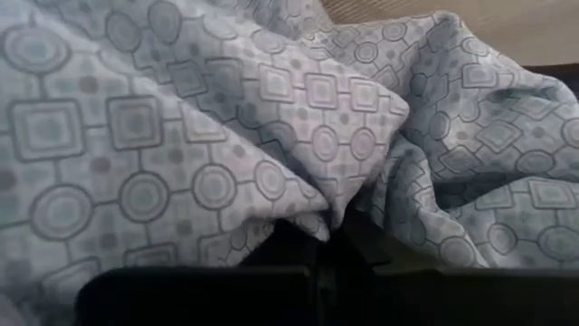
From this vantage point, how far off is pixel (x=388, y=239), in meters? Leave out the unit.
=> 0.071
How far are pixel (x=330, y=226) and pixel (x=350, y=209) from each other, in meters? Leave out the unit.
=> 0.015
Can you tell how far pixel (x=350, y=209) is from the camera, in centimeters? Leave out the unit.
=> 9.2
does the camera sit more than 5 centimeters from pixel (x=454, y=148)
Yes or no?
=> yes
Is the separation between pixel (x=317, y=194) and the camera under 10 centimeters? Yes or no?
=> yes
